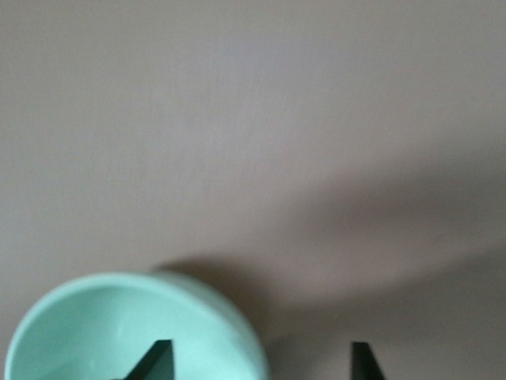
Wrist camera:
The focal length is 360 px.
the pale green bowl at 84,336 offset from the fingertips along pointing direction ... 48 mm.
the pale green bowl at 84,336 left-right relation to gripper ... Left.
